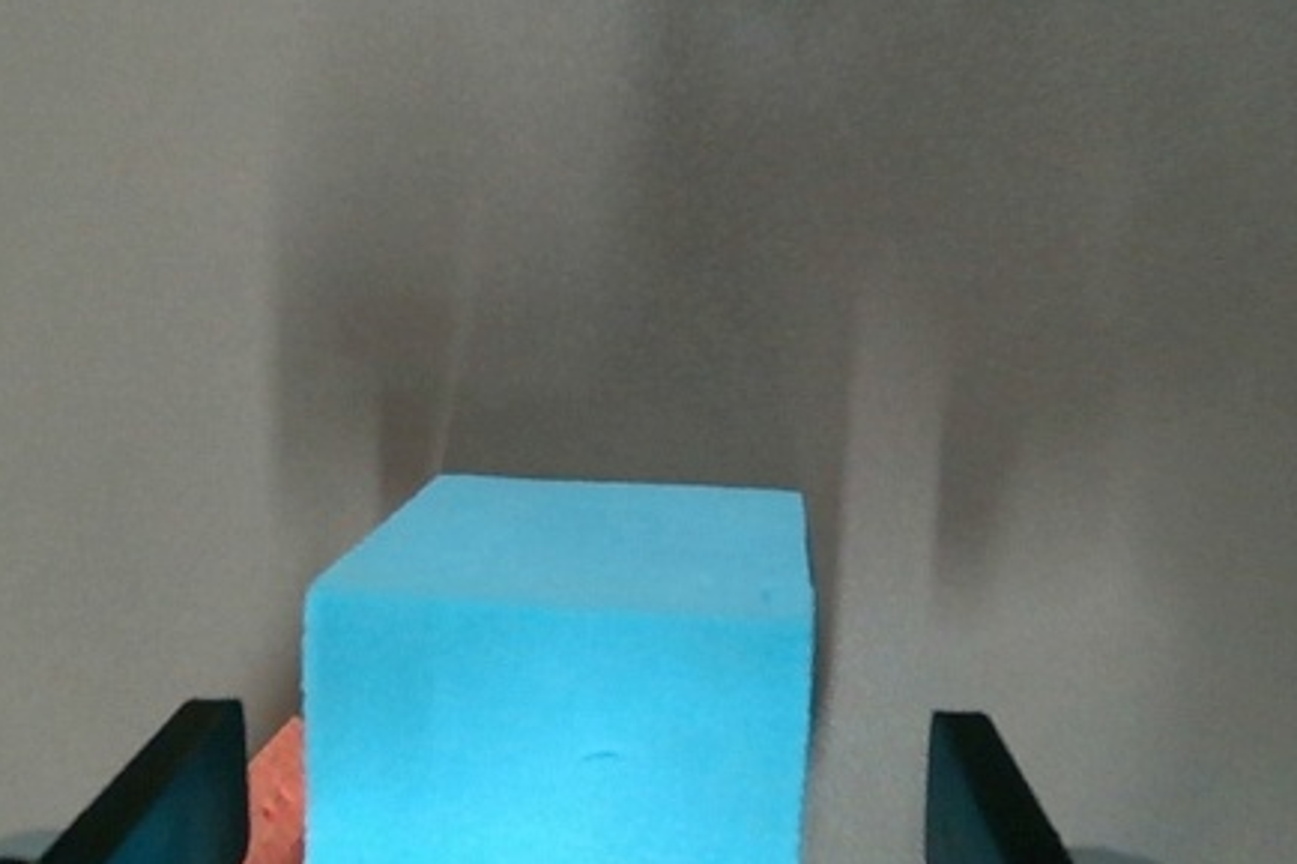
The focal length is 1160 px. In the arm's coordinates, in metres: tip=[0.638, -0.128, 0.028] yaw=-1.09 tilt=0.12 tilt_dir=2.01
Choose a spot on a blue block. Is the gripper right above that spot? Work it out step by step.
Blue block: pixel (563, 671)
Going straight down, the gripper lands at: (588, 770)
Gap right in the picture: about 0.003 m
Gap up in the picture: about 0.025 m
Picture right, in the arm's axes = (cos(yaw), sin(yaw)) = (cos(-1.09), sin(-1.09)) = (0.462, -0.887)
Picture up, in the arm's axes = (-sin(yaw), cos(yaw)) = (0.887, 0.462)
Move = gap right * picture right + gap up * picture up = 0.003 * (0.462, -0.887) + 0.025 * (0.887, 0.462) = (0.024, 0.009) m
Target = tip + move = (0.638, -0.128) + (0.024, 0.009) = (0.662, -0.119) m
Length of the move = sqrt(0.024^2 + 0.009^2) = 0.026 m
Lined up (within 0.02 m)? 0.026 >= 0.02, so no
